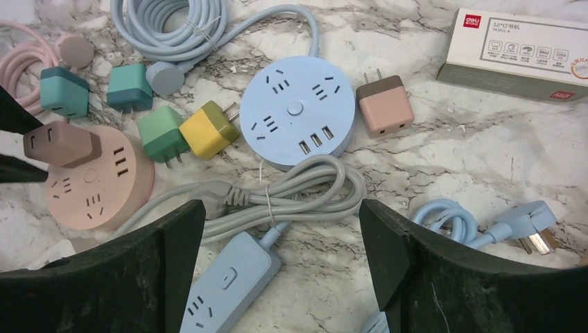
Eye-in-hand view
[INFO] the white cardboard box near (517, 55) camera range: 0.243 m
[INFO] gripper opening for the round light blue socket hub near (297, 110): 0.106 m
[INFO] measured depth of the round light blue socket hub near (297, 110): 0.273 m
